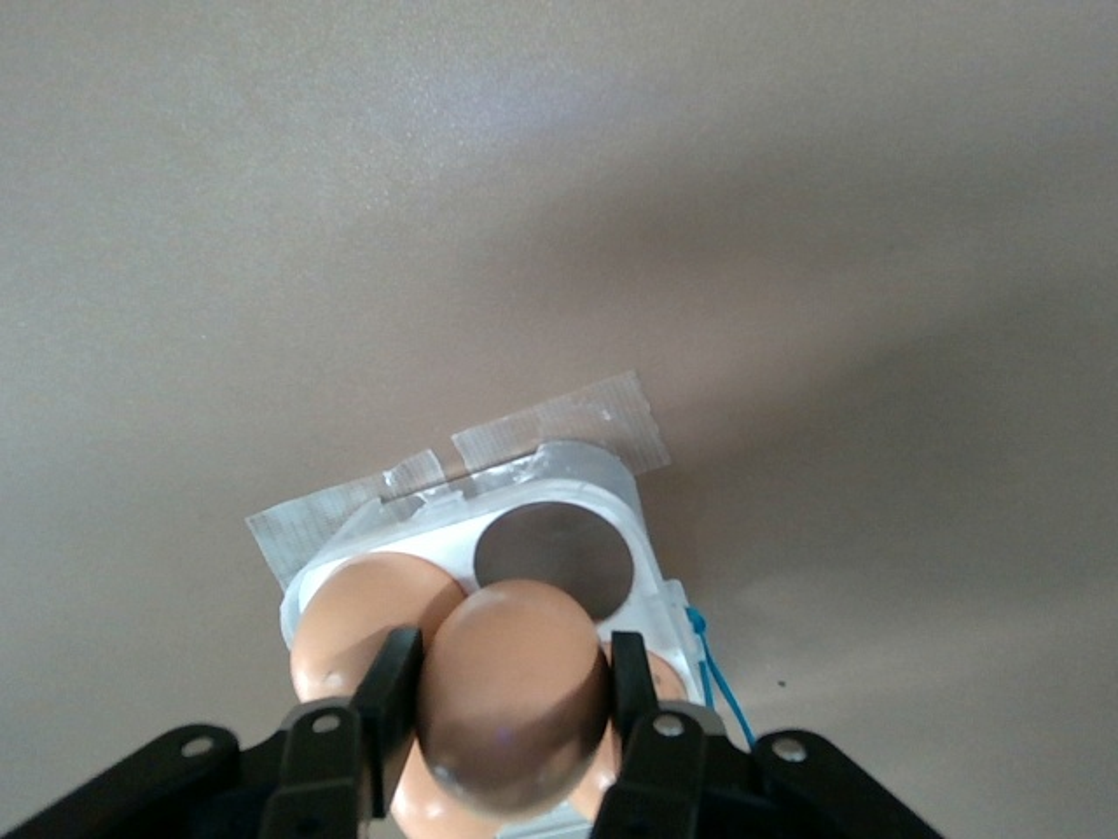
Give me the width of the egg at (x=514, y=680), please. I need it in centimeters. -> 4 centimeters
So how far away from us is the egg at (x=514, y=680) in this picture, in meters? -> 0.13 meters
